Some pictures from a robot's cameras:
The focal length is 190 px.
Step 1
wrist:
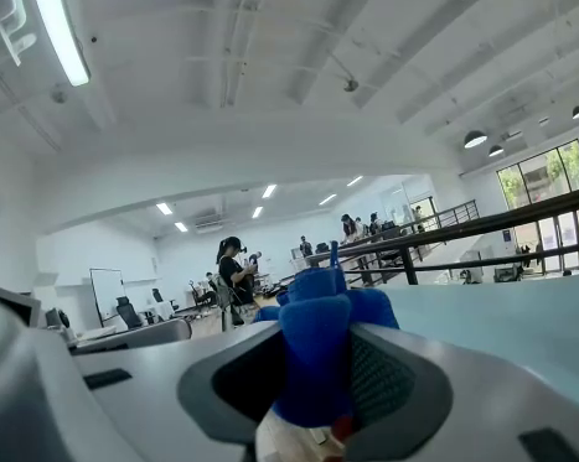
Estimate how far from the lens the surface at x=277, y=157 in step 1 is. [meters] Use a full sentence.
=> The surface at x=277, y=157 in step 1 appears at a camera distance of 2.69 m.
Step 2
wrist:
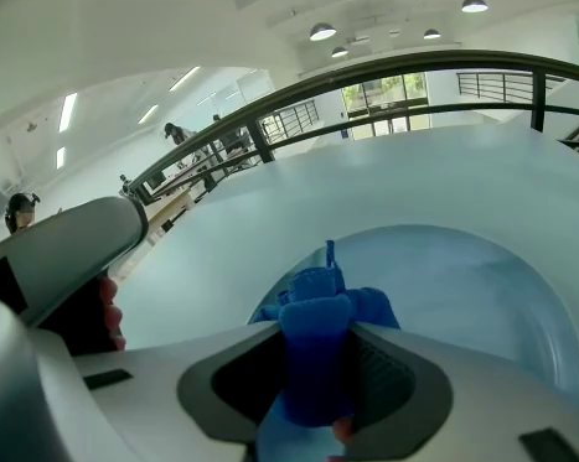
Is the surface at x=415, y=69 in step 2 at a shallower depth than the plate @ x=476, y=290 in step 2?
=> no
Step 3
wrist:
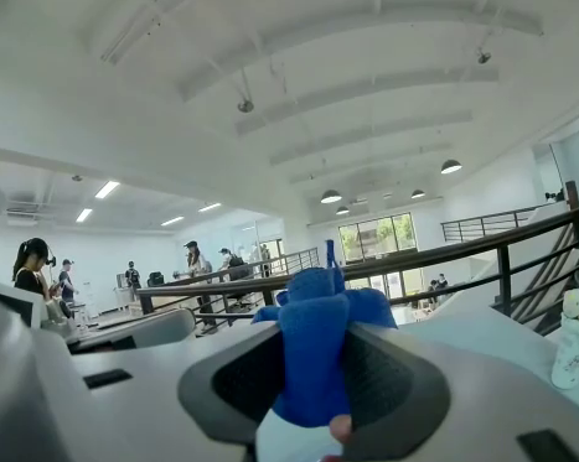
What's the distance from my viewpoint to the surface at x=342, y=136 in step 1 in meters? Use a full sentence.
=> Looking through the camera, the surface at x=342, y=136 in step 1 is about 3.30 m away.
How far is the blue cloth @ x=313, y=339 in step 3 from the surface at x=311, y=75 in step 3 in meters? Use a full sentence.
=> Measured point to point, the blue cloth @ x=313, y=339 in step 3 and the surface at x=311, y=75 in step 3 are 3.64 m apart.
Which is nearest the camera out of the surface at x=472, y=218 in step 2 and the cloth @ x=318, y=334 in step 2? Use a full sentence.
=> In the depth comparison of the surface at x=472, y=218 in step 2 and the cloth @ x=318, y=334 in step 2, the closer one is the cloth @ x=318, y=334 in step 2.
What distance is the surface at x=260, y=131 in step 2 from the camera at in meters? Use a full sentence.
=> From the lens, the surface at x=260, y=131 in step 2 is about 0.90 m away.
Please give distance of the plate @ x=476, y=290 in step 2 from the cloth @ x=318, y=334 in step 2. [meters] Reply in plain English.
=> Straight-line distance, the plate @ x=476, y=290 in step 2 to the cloth @ x=318, y=334 in step 2: 0.15 m.
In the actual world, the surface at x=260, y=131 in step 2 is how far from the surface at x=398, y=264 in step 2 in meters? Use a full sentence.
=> Measured point to point, the surface at x=260, y=131 in step 2 and the surface at x=398, y=264 in step 2 are 0.95 m apart.
